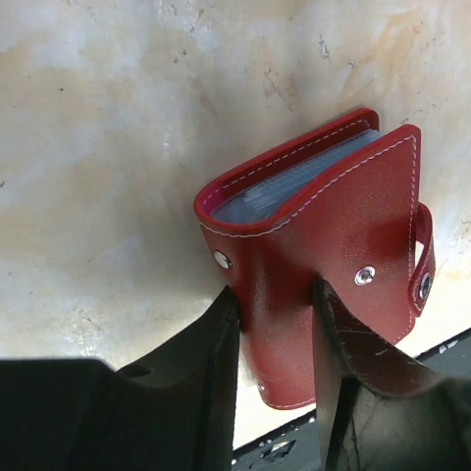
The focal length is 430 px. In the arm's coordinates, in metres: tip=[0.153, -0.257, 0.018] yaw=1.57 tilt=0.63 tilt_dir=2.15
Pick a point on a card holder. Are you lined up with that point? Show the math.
Card holder: pixel (331, 221)
Going straight down, the gripper lands at: (278, 290)
Error right in the picture ≈ 0.011 m
Error up in the picture ≈ 0.031 m
Picture right, in the arm's axes = (cos(yaw), sin(yaw)) = (cos(1.57), sin(1.57)) = (0.001, 1.000)
Picture up, in the arm's axes = (-sin(yaw), cos(yaw)) = (-1.000, 0.001)
Move = error right * picture right + error up * picture up = 0.011 * (0.001, 1.000) + 0.031 * (-1.000, 0.001) = (-0.031, 0.011) m
Goal = tip + move = (0.153, -0.257) + (-0.031, 0.011) = (0.122, -0.246) m
Length of the move = sqrt((-0.031)^2 + 0.011^2) = 0.033 m
Lined up (within 0.02 m)? 0.033 >= 0.02, so no
